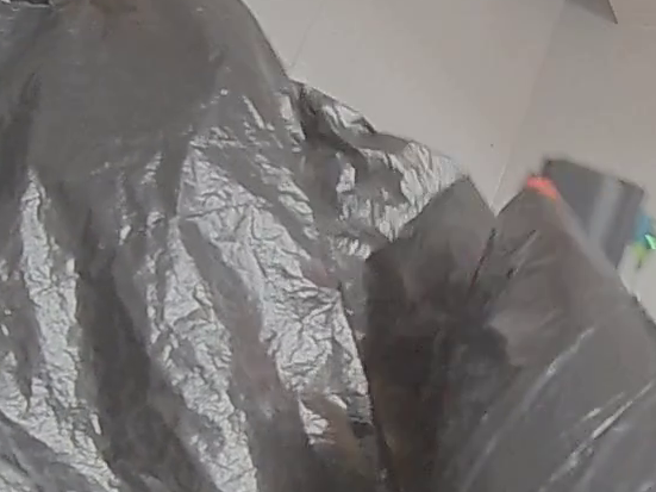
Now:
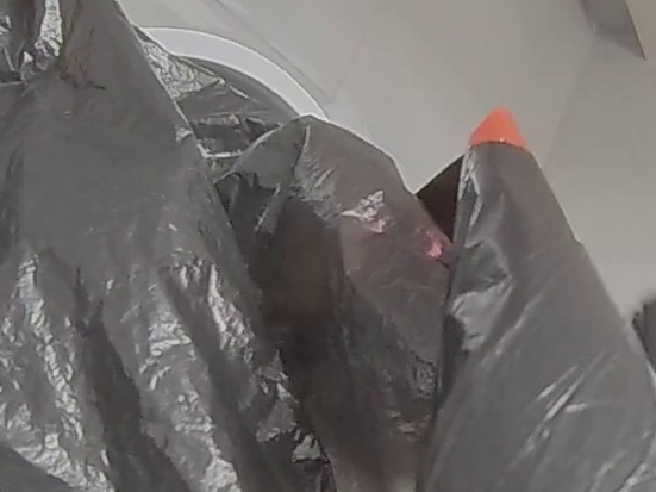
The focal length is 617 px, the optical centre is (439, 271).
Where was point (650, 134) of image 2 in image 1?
[622, 99]
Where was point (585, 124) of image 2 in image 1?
[555, 92]
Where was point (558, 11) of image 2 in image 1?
out of view
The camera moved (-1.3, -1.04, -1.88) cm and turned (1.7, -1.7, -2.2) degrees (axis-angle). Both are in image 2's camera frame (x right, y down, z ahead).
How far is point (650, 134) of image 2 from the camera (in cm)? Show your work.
In image 1: (622, 99)
Lens distortion: too large to triangulate
Depth: about 93.9 cm
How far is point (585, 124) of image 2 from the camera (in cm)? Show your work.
In image 1: (555, 92)
Lens distortion: small
With the camera's turn undone = (555, 92) rotated by (-1.7, 1.7, 2.2) degrees = (579, 116)
Disparity in y = 116 - 124 = -8 px, too small to triangulate
Depth: about 100.3 cm
